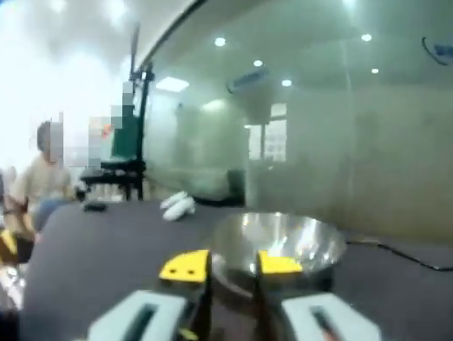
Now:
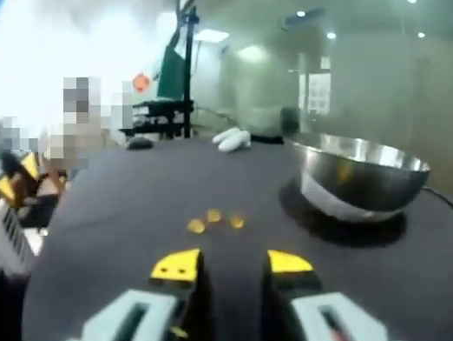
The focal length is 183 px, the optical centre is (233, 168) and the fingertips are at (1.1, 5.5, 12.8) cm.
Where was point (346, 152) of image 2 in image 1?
[266, 229]
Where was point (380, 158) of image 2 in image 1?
[302, 232]
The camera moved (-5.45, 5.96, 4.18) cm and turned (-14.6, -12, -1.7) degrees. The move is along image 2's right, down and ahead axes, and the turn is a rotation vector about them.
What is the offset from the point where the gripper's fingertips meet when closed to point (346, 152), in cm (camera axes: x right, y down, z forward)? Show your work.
Same point in image 1: (266, 229)
Lens distortion: too large to triangulate
Depth: about 25.4 cm
Right of the camera: about 18.2 cm
Down from the camera: about -2.6 cm
From the fingertips = (right, down, depth) - fingertips = (18.2, -2.6, 25.4) - (1.1, 5.5, 12.8) = (17.1, -8.1, 12.6) cm
Between the fingers? no
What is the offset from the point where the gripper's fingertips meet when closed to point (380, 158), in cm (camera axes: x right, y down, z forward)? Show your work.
Same point in image 1: (302, 232)
Lens distortion: too large to triangulate
Depth: about 21.8 cm
Right of the camera: about 23.0 cm
Down from the camera: about -1.5 cm
From the fingertips = (right, down, depth) - fingertips = (23.0, -1.5, 21.8) - (1.1, 5.5, 12.8) = (21.9, -7.0, 9.0) cm
Between the fingers? no
